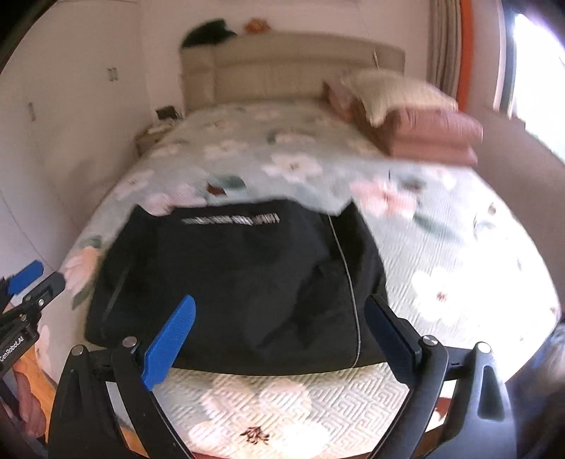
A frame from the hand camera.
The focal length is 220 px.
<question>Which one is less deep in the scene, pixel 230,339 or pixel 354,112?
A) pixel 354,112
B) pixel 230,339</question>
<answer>B</answer>
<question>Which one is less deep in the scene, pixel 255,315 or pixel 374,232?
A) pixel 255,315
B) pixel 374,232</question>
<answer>A</answer>
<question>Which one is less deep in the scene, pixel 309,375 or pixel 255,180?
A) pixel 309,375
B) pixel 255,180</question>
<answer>A</answer>
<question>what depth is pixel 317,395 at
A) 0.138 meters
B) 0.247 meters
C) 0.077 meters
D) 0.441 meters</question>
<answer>B</answer>
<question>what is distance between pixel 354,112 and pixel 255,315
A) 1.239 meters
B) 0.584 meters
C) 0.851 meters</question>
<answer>A</answer>
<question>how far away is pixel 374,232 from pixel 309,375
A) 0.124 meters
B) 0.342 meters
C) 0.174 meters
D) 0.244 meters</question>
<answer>B</answer>
